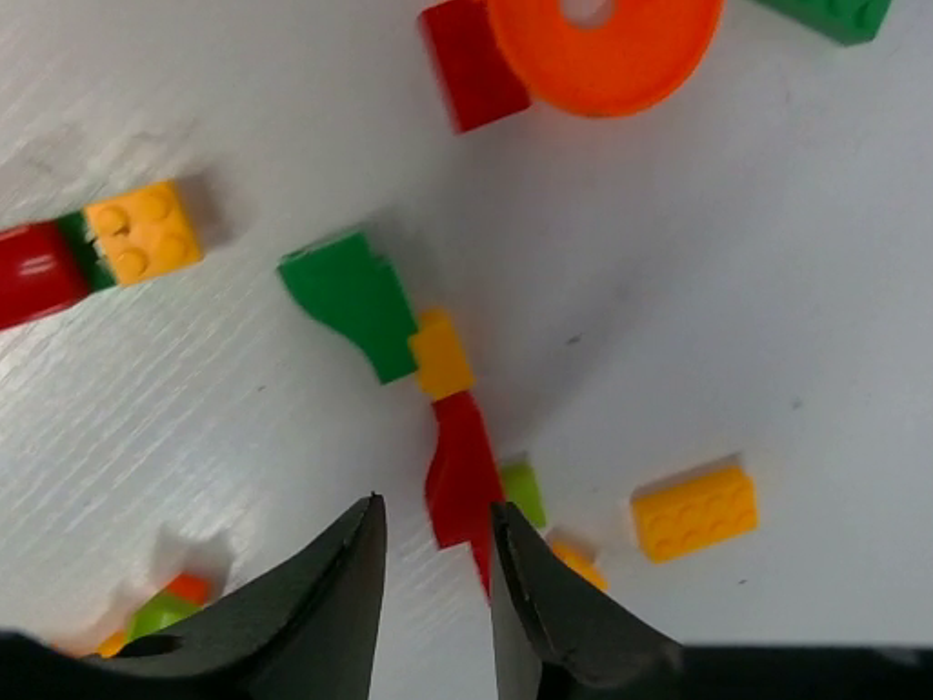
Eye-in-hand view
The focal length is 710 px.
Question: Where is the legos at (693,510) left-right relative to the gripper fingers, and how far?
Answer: Approximately 6.7 cm to the right.

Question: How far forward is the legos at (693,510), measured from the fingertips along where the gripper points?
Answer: Roughly 2.2 cm ahead of the tips.

